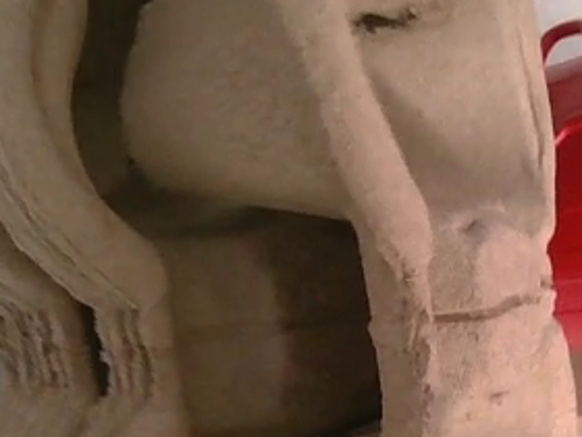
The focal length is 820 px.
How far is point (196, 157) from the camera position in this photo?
0.365 ft

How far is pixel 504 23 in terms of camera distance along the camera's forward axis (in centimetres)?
14.1

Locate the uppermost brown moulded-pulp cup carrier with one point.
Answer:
(450, 246)

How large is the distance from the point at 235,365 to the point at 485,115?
59 mm

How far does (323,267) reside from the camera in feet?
0.417

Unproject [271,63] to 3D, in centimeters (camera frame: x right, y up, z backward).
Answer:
(-0.2, 1.8, -10.0)

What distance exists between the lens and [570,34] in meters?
0.218

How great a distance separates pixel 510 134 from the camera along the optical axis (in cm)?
13.8

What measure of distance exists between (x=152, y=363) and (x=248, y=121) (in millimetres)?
36

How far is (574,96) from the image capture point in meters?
0.204

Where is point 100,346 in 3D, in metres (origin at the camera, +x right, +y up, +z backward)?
(-0.028, -0.020, -0.127)

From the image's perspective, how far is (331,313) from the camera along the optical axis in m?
0.126

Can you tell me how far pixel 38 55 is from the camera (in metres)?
0.110
